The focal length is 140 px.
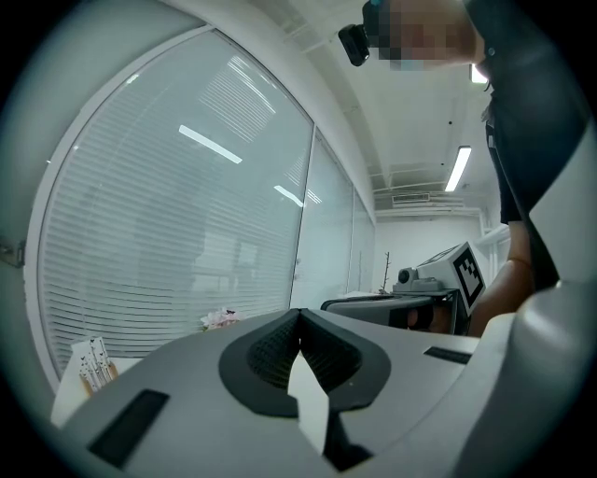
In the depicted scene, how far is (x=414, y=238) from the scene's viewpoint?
288.7cm

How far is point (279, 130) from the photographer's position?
0.746 m

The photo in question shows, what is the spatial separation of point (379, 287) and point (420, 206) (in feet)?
7.031

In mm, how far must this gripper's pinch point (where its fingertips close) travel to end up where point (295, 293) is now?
777

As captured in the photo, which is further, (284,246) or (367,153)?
(367,153)

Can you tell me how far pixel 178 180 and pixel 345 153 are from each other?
6.091 feet

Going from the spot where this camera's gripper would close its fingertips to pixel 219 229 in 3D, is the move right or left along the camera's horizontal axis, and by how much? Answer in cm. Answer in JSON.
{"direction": "left", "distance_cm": 31.8}

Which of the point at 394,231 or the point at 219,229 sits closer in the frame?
the point at 219,229

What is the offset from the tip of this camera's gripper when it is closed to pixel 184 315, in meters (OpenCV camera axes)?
(-0.416, 0.216, 0.272)

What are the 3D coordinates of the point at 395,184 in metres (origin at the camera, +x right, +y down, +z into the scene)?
(2.364, -1.347, 2.921)

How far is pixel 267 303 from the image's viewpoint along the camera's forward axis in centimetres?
69.1

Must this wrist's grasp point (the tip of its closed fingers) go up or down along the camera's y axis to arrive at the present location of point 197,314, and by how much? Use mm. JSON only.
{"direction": "down", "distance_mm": 225}

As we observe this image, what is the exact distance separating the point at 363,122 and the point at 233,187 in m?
2.536

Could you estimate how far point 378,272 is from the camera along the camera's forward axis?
10.233ft

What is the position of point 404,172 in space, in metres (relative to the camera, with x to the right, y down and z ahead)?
(2.310, -1.478, 2.501)

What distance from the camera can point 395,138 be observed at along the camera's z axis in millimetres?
1838

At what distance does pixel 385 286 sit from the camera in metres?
2.935

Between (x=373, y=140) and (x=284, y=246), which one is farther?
(x=373, y=140)

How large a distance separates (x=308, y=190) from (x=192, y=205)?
2.396 ft

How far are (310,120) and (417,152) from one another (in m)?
2.392

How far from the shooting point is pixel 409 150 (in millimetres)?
1958

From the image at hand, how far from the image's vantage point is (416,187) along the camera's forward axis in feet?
8.694

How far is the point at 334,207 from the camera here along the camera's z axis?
1.314m

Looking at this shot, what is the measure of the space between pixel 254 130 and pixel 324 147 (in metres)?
0.835

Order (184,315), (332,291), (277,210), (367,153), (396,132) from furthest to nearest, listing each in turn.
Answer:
1. (367,153)
2. (396,132)
3. (332,291)
4. (277,210)
5. (184,315)

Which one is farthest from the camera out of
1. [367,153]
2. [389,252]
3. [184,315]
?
[389,252]

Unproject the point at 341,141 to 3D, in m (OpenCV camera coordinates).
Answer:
(0.545, -1.254, 1.548)
